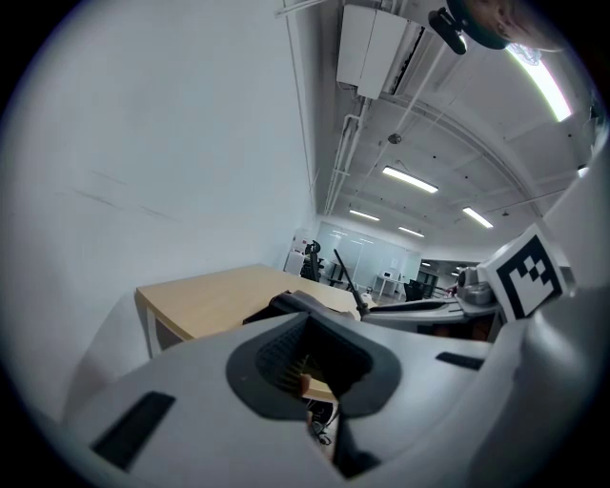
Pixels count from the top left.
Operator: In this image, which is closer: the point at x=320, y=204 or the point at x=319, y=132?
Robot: the point at x=319, y=132
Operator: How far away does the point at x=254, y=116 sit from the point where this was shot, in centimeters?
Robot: 55 centimeters from the camera.
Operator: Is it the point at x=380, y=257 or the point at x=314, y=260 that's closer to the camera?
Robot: That's the point at x=314, y=260.
